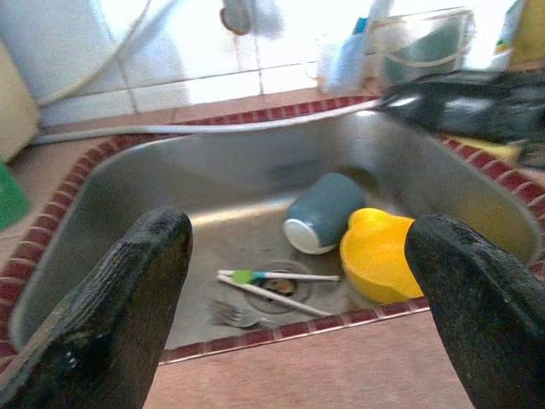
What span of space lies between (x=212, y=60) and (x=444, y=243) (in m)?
0.479

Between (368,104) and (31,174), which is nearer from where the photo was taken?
(31,174)

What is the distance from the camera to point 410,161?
43.4 centimetres

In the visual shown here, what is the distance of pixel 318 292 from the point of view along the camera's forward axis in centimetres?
41.6

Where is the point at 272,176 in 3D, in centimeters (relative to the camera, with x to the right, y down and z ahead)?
(-0.4, -4.2, 50.9)

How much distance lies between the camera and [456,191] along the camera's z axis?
0.358 metres

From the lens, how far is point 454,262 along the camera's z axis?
0.080 meters

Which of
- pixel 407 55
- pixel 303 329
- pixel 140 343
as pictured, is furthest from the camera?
pixel 407 55

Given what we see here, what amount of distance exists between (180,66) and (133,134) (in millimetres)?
123

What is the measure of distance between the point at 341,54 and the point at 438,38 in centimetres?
11.7

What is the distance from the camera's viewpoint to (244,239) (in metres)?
0.500

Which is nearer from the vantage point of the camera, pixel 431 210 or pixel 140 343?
pixel 140 343

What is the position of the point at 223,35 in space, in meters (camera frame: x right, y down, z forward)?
(-0.071, -0.238, 0.475)

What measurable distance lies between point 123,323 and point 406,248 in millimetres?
80

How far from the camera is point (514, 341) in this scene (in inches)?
2.42

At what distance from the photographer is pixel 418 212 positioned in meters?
0.438

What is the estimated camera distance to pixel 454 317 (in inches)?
3.10

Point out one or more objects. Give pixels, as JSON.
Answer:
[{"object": "sink", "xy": [128, 192]}]
